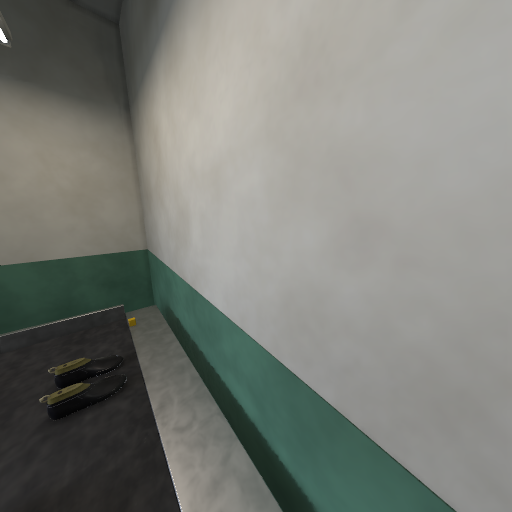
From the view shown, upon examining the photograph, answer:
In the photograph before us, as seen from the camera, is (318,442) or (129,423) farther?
(129,423)

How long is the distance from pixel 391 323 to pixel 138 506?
754mm

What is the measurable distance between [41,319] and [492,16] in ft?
7.88

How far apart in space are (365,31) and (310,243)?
1.057 feet

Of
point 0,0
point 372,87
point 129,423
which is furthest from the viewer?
point 0,0

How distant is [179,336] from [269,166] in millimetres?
1329

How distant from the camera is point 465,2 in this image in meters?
0.20

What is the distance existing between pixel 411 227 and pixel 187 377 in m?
0.97

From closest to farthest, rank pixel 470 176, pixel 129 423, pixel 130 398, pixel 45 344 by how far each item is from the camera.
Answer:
pixel 470 176
pixel 129 423
pixel 130 398
pixel 45 344

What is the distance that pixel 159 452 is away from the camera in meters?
0.59

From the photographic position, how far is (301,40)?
1.152ft

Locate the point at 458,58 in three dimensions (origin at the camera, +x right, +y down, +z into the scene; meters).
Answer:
(0.224, -0.218, 0.213)

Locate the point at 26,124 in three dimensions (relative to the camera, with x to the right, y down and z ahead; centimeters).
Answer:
(-149.4, -85.6, 125.9)

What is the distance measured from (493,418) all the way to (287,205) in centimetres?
42.6

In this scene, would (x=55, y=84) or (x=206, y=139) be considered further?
(x=55, y=84)

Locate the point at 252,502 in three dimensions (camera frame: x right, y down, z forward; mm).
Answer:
(-9, 631, 495)

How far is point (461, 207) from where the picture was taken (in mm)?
228

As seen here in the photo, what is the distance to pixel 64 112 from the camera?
1.35 meters

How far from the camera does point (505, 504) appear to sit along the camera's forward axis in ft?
0.77

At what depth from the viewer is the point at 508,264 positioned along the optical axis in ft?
0.68

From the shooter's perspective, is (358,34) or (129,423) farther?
(129,423)

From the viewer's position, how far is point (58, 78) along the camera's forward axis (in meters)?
1.30

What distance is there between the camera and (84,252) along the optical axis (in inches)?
61.75
